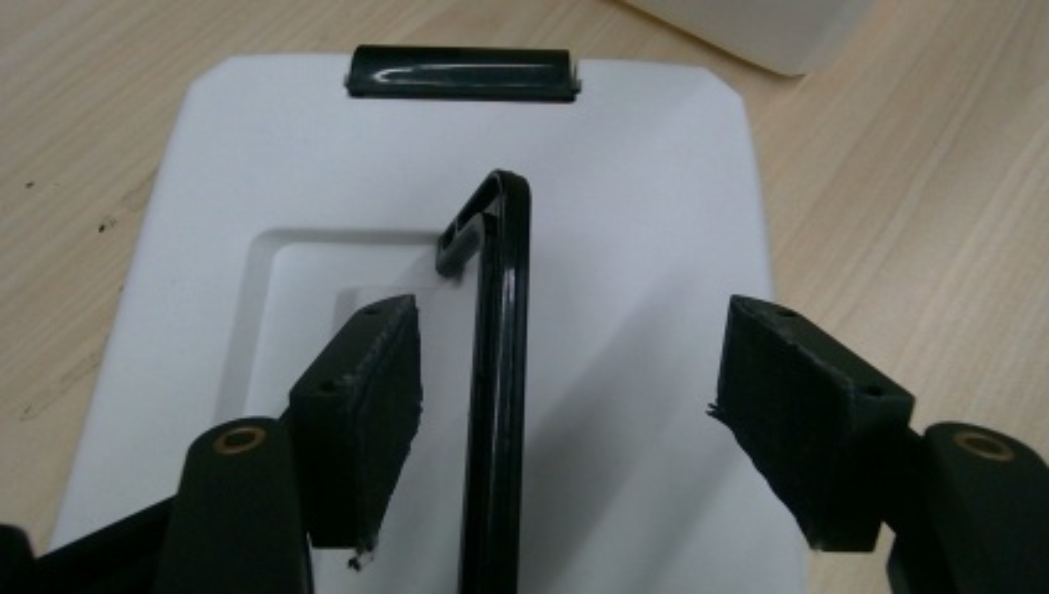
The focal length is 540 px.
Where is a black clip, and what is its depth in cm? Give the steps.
Location: (461, 70)
Edges: (350, 71), (575, 76)
Size in the image = √((575 − 350)² + (76 − 71)²) = 225 px
Physical size ≈ 6.8 cm
Depth = focal length × physical size ÷ size in the image = 540 × 6.8 ÷ 225 = 16.3 cm
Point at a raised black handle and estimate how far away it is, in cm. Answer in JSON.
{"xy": [500, 360], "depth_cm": 9.4}
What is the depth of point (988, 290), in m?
0.17
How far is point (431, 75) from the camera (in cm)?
16.1
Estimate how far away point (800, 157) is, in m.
0.18
